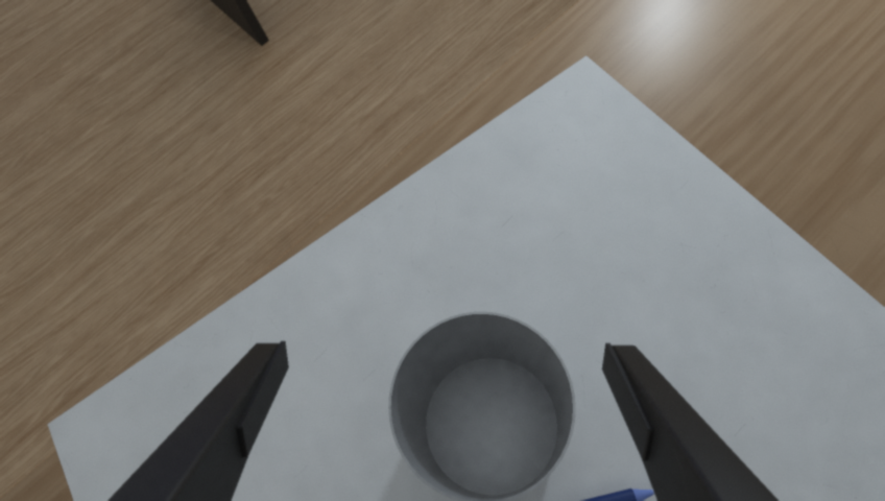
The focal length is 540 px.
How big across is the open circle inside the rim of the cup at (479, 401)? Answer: 3.2in
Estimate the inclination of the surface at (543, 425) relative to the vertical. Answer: 90 degrees
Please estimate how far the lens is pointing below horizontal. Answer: 65 degrees
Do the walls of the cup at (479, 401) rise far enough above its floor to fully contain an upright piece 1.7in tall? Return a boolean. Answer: true
